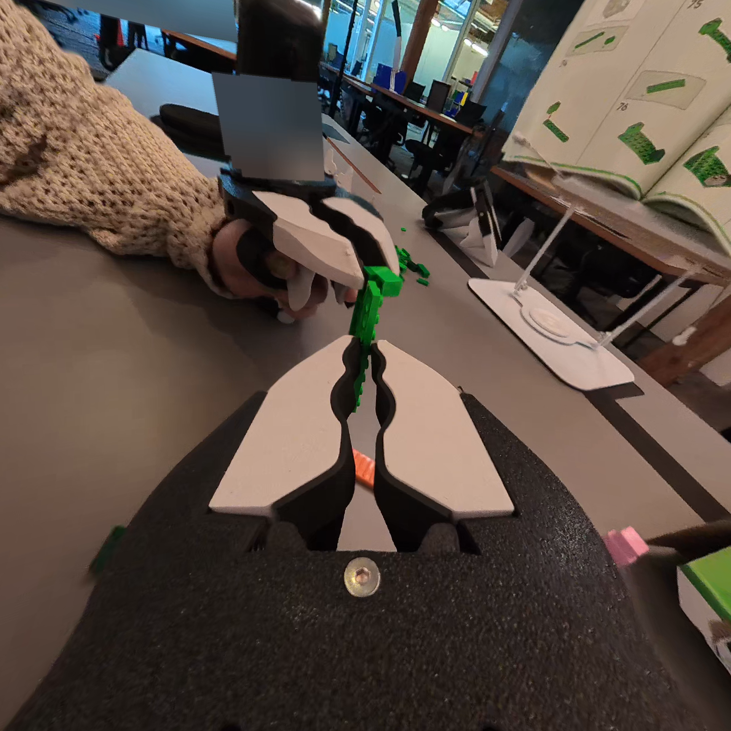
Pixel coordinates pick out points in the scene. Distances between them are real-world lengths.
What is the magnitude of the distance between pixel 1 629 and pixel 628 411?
49.8 cm

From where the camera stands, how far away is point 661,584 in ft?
0.68

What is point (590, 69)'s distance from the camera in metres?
0.33

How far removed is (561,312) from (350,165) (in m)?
0.75

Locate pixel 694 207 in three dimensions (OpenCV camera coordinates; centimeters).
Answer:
(28.6, -13.7, 26.6)

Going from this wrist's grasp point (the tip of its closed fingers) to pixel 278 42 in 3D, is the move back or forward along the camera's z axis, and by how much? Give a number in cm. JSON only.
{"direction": "forward", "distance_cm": 2.5}

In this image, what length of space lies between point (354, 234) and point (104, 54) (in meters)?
3.63

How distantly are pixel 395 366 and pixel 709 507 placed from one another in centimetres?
37.0

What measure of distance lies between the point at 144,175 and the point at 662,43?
0.48 m

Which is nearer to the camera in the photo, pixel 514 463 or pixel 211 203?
pixel 514 463

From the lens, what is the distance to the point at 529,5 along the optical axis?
13.257ft

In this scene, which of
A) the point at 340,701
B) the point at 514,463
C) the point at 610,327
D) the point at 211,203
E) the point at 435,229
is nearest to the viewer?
the point at 340,701

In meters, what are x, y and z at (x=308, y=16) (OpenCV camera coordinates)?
(-0.031, -0.190, 0.167)

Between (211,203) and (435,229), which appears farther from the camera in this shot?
(435,229)

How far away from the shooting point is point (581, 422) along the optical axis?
12.17 inches

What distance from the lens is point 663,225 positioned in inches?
12.08

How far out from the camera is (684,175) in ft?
0.92

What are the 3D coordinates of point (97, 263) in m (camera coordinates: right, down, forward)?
(-0.217, -0.083, 0.248)

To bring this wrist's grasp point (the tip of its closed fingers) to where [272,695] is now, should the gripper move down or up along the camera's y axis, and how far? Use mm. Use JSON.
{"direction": "down", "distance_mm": 51}

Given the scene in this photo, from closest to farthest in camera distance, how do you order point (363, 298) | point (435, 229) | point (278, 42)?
point (363, 298) < point (278, 42) < point (435, 229)

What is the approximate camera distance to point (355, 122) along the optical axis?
4.14 m

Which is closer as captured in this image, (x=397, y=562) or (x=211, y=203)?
(x=397, y=562)

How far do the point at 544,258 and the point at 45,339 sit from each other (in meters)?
4.26

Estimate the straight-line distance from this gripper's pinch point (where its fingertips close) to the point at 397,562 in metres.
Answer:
0.10

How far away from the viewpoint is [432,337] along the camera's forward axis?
332 mm

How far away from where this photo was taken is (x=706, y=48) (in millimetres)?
271

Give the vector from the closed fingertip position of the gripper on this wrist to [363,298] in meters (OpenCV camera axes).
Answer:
(-0.001, -0.022, 0.003)
